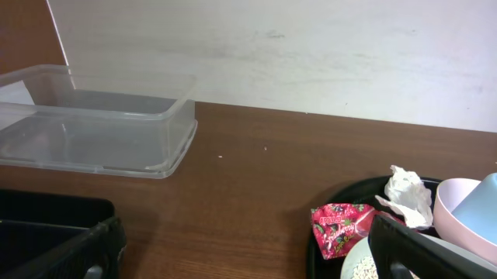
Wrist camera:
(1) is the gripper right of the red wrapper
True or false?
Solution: False.
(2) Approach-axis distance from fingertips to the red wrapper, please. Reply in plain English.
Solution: 6.2 inches more.
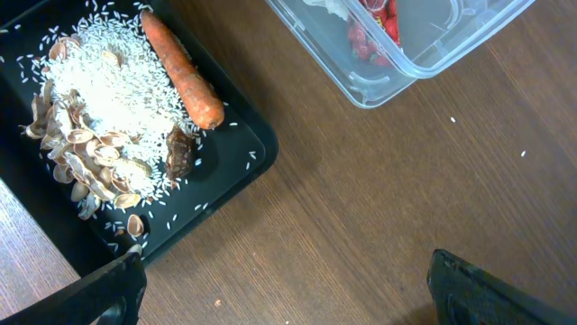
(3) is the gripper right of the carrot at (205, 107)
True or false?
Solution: True.
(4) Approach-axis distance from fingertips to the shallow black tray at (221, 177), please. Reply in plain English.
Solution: 6.7 inches more.
